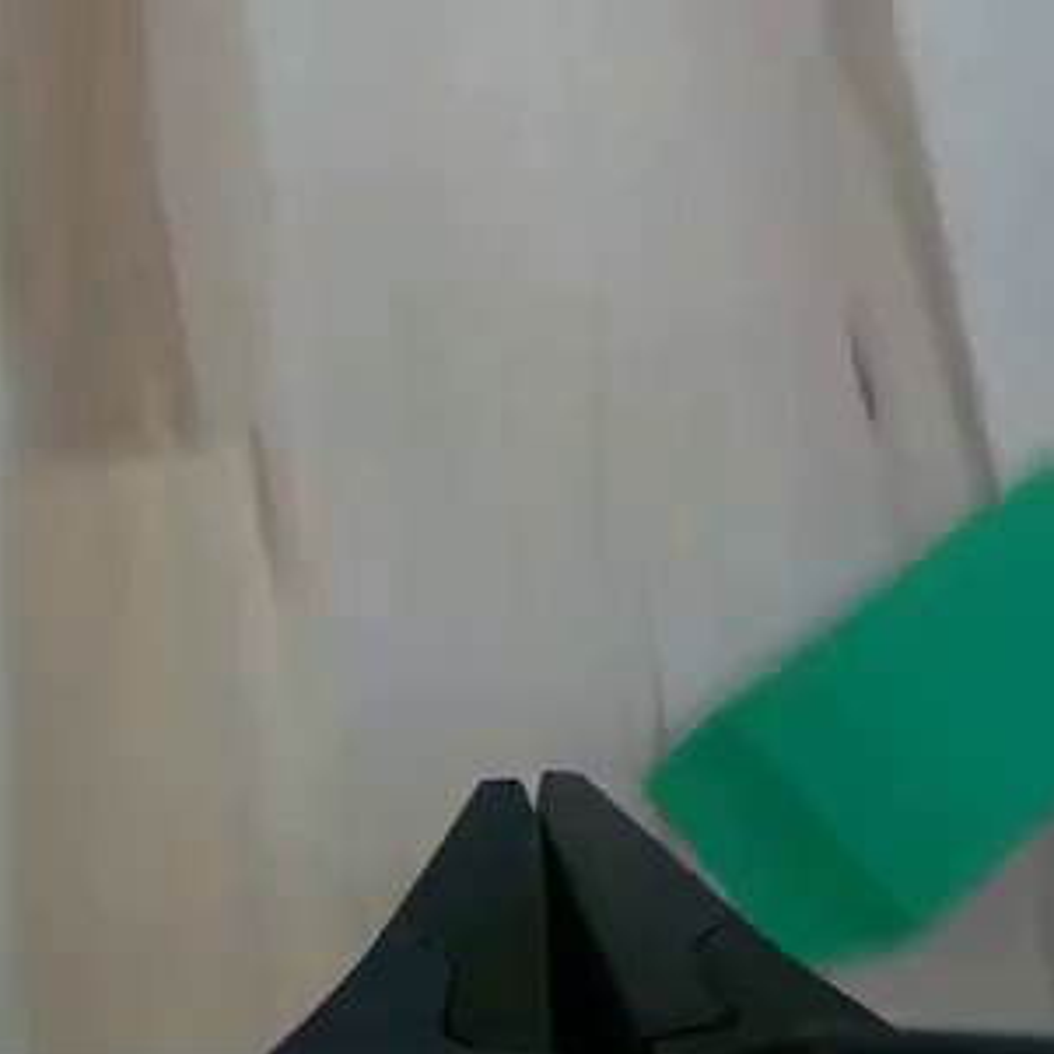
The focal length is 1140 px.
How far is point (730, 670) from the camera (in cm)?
13.7
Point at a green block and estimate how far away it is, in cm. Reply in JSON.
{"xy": [933, 716], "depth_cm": 12.5}
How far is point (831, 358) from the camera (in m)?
0.142
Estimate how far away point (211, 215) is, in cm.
16.4
